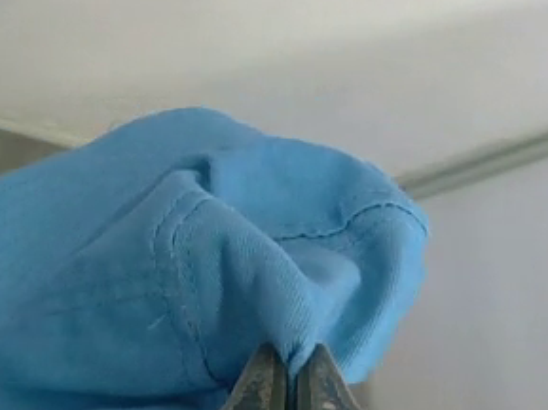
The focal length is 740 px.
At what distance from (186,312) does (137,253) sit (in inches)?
0.68

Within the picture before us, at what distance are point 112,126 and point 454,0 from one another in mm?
328

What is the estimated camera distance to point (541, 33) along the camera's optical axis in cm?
63.4

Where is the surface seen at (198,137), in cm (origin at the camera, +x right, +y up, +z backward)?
(-2.0, 1.7, -19.7)

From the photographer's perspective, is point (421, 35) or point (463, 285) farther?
point (463, 285)

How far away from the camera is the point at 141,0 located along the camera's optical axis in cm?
52.3

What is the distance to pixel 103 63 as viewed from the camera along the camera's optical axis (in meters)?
0.595

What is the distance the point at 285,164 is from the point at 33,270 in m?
0.066

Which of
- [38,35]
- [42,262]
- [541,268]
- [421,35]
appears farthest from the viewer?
[541,268]

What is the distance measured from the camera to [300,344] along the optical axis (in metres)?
0.134

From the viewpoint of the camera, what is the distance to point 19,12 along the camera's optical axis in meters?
0.520

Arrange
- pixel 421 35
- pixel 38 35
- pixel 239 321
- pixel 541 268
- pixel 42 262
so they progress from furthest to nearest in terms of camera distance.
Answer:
pixel 541 268
pixel 421 35
pixel 38 35
pixel 42 262
pixel 239 321

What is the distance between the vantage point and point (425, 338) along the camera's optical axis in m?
0.958

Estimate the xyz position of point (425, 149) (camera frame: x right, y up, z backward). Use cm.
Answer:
(18.3, 6.7, -89.3)

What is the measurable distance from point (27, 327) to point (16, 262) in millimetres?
23

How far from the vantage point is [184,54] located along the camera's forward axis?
597 millimetres

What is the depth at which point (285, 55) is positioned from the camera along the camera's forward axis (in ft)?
2.033

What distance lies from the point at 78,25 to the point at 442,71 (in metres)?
0.327

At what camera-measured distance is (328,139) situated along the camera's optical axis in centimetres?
81.1

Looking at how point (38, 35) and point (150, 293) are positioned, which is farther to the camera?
point (38, 35)

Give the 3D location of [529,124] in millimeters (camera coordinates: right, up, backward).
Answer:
(295, 92, -848)

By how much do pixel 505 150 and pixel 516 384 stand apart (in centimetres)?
28.4
